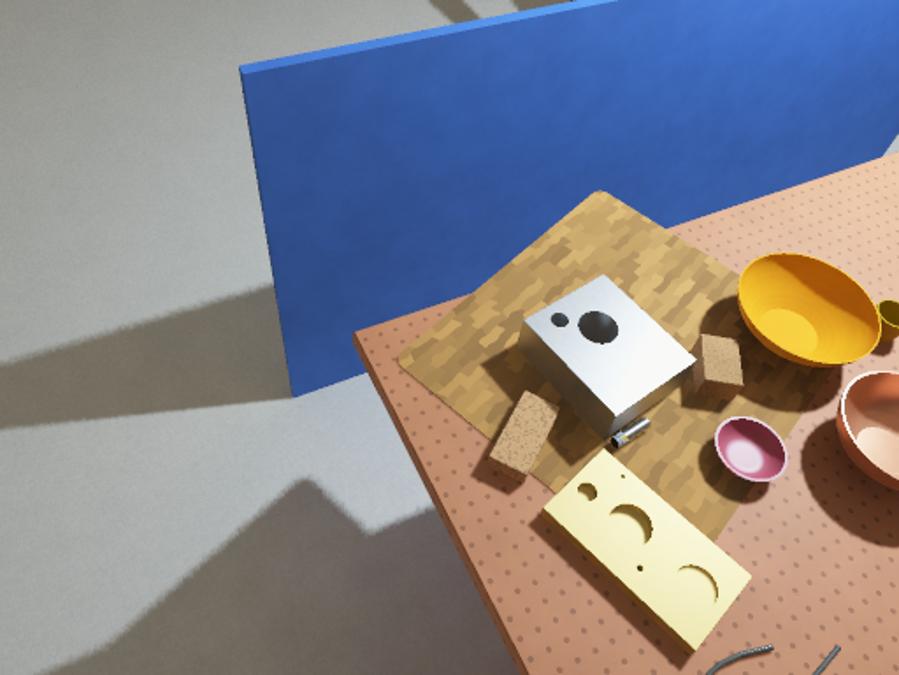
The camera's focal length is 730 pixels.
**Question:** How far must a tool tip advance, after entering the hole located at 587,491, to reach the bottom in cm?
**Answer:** 1.1 centimetres

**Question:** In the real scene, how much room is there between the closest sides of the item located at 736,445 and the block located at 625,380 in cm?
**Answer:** 6.6 centimetres

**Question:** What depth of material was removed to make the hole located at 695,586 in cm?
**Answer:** 0.4 centimetres

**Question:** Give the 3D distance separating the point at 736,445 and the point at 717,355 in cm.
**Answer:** 10.8 centimetres

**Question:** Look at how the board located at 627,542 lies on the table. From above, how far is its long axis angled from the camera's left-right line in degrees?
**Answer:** 46°

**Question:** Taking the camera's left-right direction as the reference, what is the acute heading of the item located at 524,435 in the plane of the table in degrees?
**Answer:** 63°

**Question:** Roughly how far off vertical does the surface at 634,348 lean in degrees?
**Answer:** 90°

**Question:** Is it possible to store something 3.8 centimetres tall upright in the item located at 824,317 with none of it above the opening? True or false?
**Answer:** true

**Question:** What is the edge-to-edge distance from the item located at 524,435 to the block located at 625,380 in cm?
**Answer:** 2.3 centimetres

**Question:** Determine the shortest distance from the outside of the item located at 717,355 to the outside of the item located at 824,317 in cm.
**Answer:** 2.0 centimetres

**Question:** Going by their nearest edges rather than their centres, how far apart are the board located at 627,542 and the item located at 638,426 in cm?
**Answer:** 1.9 centimetres

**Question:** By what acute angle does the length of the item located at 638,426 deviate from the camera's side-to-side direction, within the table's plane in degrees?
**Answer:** 35°

